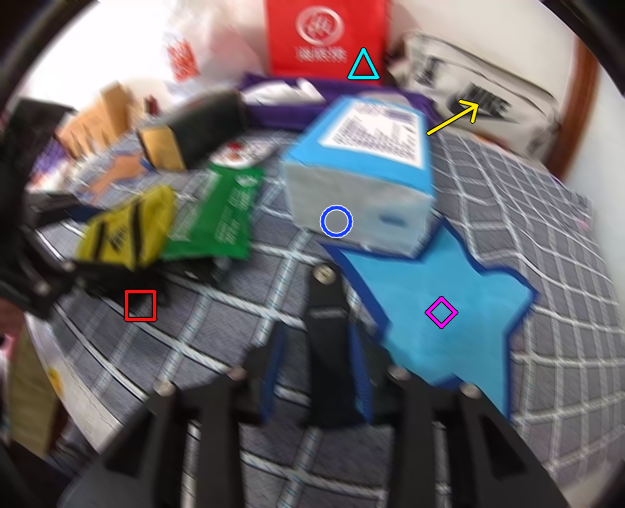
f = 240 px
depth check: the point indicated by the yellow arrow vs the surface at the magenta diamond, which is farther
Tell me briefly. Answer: It's the point indicated by the yellow arrow.
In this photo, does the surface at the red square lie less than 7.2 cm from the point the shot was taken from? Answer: no
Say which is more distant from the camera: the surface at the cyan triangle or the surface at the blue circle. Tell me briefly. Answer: The surface at the cyan triangle, I'd say.
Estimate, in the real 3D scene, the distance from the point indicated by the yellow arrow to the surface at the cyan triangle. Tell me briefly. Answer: ~22 cm
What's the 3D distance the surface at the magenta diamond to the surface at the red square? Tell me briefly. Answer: That's roughly 19 cm.
